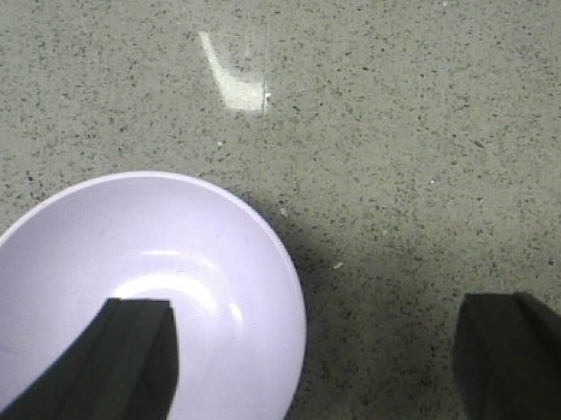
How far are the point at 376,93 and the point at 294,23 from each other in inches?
2.67

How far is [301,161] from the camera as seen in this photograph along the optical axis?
0.330m

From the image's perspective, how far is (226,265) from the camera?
279mm

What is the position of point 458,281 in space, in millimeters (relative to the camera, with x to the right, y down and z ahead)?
(93, 37, 310)

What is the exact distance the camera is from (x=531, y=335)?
0.322ft

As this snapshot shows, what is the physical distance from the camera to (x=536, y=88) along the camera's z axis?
1.150 ft

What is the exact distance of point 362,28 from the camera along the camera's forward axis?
1.184 ft

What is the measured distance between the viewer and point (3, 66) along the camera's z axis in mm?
345

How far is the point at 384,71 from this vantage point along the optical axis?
35.1 centimetres

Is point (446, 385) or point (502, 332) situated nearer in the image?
point (502, 332)

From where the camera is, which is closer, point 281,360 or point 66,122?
point 281,360

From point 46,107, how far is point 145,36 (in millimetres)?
69

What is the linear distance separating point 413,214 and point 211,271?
4.51 inches

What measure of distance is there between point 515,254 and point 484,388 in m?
0.239

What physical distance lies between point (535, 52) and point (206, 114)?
206mm

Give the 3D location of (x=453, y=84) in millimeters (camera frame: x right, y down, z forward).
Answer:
(104, -75, 350)

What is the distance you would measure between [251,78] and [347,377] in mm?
174

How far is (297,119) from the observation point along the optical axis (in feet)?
1.110

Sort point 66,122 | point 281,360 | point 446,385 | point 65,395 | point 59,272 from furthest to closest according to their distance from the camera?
point 66,122 → point 446,385 → point 59,272 → point 281,360 → point 65,395

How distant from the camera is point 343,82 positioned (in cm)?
34.8

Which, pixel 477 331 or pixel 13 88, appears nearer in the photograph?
pixel 477 331

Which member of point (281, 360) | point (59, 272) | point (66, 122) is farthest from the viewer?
point (66, 122)

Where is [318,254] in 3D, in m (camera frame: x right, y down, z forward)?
(0.020, 0.023, 0.313)
